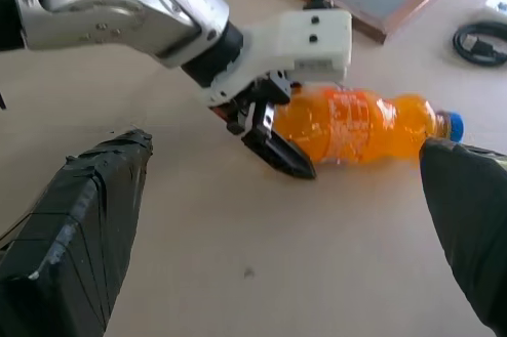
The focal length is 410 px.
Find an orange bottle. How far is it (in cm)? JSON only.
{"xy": [351, 126], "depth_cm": 32.7}
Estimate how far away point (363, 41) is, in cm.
46.9
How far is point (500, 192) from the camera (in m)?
0.072
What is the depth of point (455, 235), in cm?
8.5
